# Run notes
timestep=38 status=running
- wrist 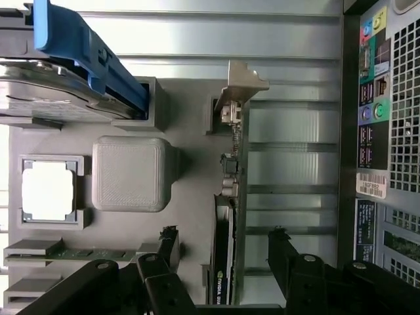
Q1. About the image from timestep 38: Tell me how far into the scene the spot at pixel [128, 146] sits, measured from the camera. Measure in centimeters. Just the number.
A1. 10

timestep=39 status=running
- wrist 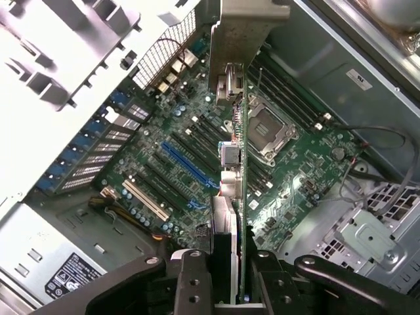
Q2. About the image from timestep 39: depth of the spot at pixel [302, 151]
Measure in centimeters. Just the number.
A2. 40

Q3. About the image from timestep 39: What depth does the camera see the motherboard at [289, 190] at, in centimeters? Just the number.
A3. 40

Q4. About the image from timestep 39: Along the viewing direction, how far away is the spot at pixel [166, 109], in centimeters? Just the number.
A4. 39

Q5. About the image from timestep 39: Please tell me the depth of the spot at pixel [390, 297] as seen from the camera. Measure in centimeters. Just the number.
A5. 8

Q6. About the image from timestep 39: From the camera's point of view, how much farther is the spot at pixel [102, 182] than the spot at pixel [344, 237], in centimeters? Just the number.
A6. 7

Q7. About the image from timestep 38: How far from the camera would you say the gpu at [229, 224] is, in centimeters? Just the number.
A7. 16

